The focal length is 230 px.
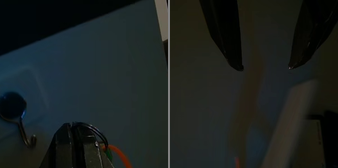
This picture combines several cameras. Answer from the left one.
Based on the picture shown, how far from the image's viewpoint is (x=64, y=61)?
0.563 ft

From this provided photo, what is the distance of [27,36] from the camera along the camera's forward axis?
6.23 inches

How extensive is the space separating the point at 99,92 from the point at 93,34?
47mm

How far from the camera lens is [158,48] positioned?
233mm

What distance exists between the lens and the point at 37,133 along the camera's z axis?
156mm

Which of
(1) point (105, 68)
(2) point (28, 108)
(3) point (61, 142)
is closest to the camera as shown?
(3) point (61, 142)

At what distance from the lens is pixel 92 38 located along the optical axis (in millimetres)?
188

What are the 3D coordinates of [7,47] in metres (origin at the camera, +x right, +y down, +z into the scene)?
(-0.051, -0.025, 0.150)

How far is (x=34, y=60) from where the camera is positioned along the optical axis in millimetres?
158

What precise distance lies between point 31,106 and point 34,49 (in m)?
0.040

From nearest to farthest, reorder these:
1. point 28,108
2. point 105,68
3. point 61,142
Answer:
point 61,142
point 28,108
point 105,68

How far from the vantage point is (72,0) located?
0.592 ft

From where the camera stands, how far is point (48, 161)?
80 millimetres

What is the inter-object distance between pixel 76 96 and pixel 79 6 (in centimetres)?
7.0

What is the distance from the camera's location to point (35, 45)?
0.160 metres

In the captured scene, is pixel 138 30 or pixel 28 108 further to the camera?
pixel 138 30

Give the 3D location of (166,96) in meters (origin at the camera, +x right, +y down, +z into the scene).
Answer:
(0.084, 0.014, 0.246)

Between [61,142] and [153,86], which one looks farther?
[153,86]

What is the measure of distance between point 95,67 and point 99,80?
11 mm

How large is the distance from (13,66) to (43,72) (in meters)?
0.021

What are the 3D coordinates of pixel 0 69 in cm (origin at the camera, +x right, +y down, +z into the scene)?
(-5.4, -0.9, 14.5)

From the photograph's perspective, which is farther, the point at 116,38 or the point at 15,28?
the point at 116,38

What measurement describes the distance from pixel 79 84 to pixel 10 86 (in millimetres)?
54
